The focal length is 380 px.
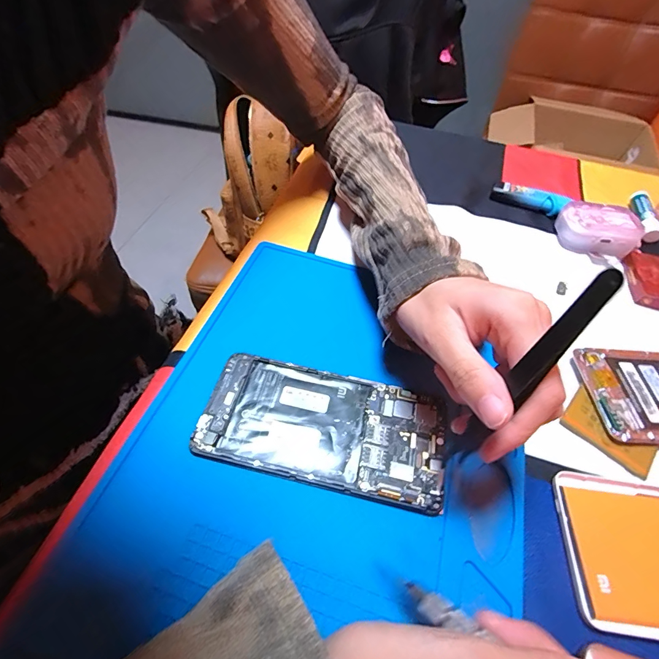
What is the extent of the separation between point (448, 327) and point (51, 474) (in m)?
0.287

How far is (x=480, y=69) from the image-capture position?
1.254 metres

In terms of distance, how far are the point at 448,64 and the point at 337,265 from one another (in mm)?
755

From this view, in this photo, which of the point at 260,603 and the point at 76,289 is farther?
the point at 76,289

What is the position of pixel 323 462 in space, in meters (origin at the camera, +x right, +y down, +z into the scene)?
(-0.003, 0.078, 0.218)

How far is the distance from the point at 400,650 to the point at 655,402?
24.7cm

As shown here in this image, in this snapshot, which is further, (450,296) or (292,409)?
(292,409)

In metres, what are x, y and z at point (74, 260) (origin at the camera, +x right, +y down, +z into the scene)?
(-0.176, -0.047, 0.263)

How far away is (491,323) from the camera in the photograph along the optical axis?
0.573 feet

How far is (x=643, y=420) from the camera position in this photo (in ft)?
0.807

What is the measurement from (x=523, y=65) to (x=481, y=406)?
1.276 m

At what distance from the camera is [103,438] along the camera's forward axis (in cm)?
28.5

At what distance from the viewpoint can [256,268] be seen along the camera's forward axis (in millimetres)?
324

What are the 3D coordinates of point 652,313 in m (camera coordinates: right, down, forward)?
(0.274, -0.013, 0.328)

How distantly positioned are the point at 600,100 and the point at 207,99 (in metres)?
1.273

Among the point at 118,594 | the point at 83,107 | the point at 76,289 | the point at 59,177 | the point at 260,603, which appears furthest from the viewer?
the point at 76,289

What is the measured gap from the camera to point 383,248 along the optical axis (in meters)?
0.251

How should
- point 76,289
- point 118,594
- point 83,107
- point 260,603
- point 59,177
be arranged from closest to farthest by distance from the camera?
1. point 260,603
2. point 118,594
3. point 83,107
4. point 59,177
5. point 76,289

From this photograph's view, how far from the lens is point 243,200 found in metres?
0.644

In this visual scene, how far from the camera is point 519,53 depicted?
1084mm

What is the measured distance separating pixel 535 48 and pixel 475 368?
1.277m

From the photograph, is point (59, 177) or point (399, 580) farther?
point (59, 177)

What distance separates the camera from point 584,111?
3.460ft
